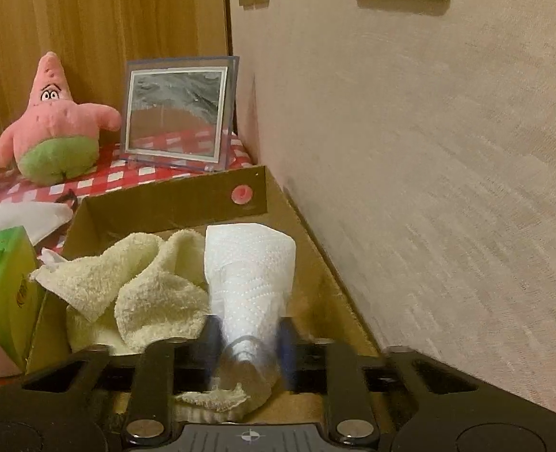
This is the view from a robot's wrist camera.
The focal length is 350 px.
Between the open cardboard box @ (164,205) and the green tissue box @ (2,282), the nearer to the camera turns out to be the green tissue box.
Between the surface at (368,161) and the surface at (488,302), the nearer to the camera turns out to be the surface at (488,302).
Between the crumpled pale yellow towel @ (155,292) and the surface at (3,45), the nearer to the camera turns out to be the crumpled pale yellow towel @ (155,292).
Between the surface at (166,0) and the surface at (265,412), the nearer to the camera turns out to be the surface at (265,412).
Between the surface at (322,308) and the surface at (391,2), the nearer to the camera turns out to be the surface at (391,2).
